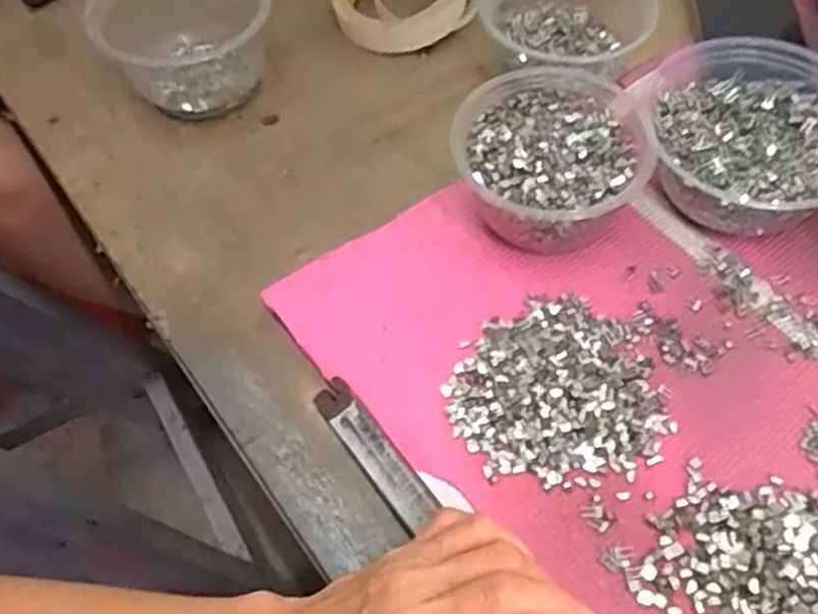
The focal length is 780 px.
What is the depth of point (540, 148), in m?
0.452
